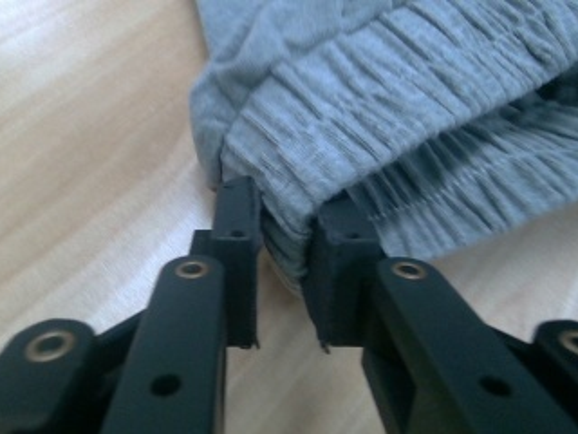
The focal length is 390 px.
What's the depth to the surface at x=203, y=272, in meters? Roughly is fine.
0.07
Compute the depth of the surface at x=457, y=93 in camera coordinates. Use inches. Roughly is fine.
4
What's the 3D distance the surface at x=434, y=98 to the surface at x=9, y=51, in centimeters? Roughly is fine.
16
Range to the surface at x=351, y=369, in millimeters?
122
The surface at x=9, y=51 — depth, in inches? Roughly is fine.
6
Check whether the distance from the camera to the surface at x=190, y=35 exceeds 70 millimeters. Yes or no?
yes
